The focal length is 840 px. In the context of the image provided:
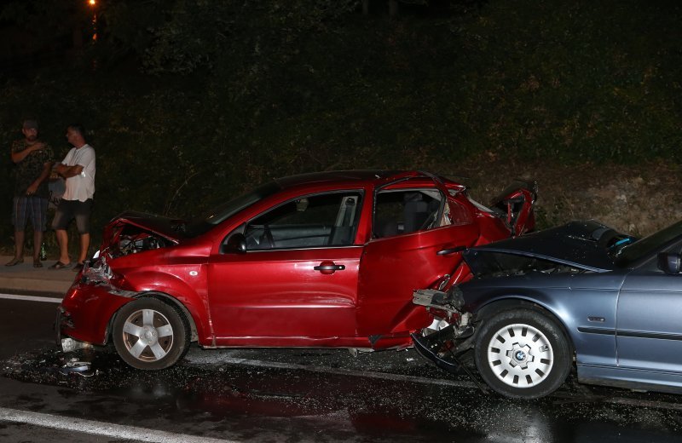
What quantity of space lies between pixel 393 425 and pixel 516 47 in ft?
31.5

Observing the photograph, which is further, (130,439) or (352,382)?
(352,382)

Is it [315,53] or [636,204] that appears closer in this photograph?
[636,204]

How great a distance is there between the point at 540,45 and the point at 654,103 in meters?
2.11

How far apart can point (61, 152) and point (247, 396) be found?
33.0ft

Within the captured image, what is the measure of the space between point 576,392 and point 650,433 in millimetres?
882

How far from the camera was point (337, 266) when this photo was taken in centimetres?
663

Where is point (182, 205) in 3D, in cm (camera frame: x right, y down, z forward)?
(-262, -26, 1375)

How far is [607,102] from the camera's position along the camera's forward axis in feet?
41.5

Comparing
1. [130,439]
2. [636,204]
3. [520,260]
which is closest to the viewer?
[130,439]

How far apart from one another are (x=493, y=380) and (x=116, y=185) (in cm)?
967

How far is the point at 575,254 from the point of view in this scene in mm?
6023

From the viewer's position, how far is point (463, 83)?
1393 cm

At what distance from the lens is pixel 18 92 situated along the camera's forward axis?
16.5m

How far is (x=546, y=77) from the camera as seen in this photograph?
43.5 ft

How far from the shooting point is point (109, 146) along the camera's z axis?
14859 mm

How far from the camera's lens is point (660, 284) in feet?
18.1

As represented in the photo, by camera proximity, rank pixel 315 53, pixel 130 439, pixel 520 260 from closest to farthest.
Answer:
pixel 130 439, pixel 520 260, pixel 315 53

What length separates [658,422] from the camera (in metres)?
5.52

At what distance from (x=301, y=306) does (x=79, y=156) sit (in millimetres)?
5254

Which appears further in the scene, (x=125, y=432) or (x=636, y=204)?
(x=636, y=204)

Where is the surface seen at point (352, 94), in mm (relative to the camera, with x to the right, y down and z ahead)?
(199, -2200, 14422)

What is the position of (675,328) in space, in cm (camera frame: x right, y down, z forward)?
(218, 70, 544)
